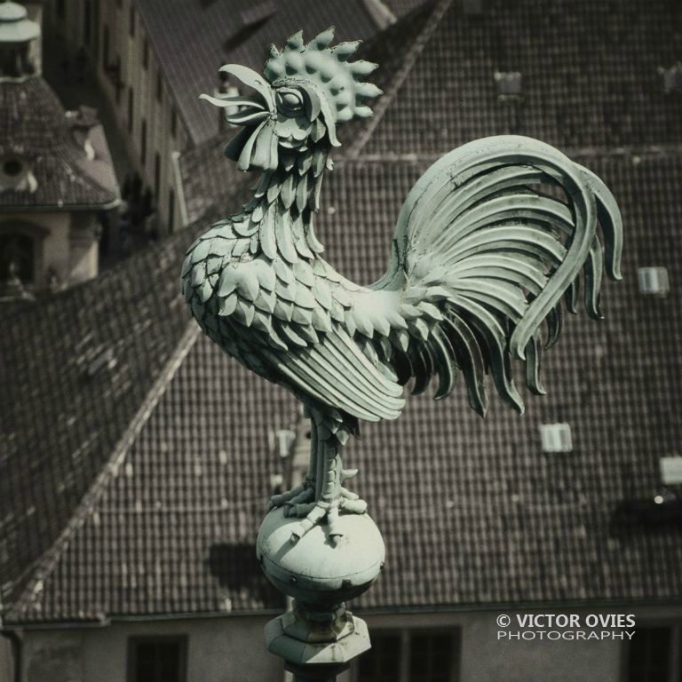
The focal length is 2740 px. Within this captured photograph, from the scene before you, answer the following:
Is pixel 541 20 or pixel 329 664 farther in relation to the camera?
pixel 541 20

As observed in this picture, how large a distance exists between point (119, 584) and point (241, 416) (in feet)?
15.1

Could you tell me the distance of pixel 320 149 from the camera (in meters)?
22.1

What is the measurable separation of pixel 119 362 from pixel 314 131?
38.9 m

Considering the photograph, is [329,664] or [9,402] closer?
[329,664]

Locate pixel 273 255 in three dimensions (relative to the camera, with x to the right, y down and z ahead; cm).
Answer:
(-54, -68, 2192)

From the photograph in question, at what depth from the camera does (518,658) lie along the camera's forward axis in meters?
58.7

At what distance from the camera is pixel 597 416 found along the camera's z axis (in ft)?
196

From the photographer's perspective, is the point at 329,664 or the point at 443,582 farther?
the point at 443,582

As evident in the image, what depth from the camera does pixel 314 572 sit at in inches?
852

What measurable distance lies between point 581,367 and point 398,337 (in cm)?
3782

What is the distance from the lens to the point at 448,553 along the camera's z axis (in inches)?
2244

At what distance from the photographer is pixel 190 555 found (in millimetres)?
56625

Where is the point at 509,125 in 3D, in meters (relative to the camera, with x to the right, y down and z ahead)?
(3.88, -4.97, 63.25)

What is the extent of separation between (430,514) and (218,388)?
5205 mm

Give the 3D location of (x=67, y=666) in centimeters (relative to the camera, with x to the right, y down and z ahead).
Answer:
(-567, 673, 5675)

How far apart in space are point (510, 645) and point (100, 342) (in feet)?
38.7

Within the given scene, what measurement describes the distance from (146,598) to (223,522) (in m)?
2.34

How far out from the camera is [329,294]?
72.5 feet

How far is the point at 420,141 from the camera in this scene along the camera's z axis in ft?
204

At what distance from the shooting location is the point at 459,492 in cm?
5772
